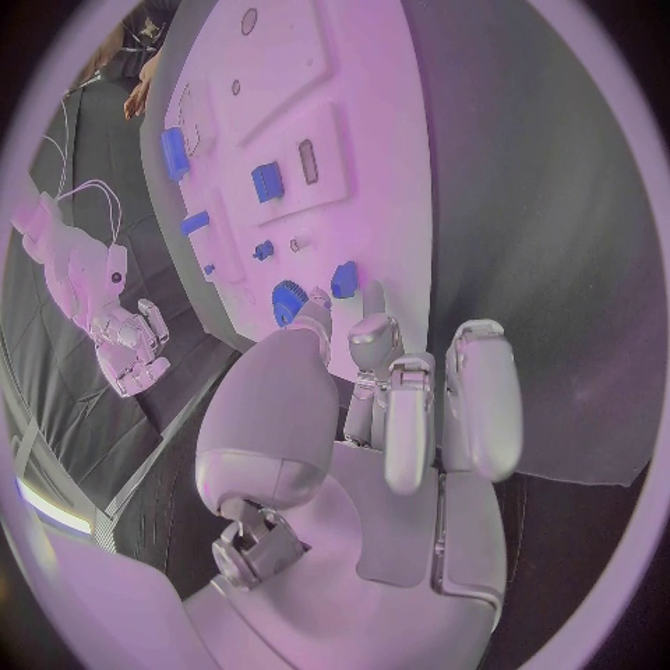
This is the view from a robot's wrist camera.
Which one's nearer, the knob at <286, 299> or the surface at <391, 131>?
the surface at <391, 131>
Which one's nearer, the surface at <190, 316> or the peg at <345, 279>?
the peg at <345, 279>
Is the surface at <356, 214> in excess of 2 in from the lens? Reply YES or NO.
YES
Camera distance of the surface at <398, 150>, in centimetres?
8.5 cm
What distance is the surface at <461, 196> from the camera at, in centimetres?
8.3 cm
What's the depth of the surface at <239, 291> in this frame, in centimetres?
28.5 cm
